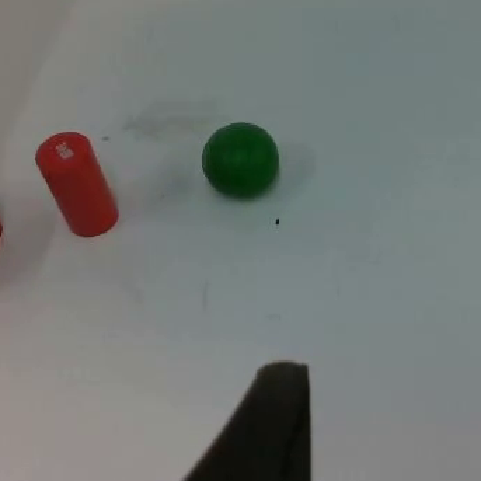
Which sits closer to the frame's right border: the red cylinder near column 68, row 161 or the green ball? Answer: the green ball
After turning the image 90 degrees clockwise, is the red cylinder near column 68, row 161 below or above the green ball? Answer: above
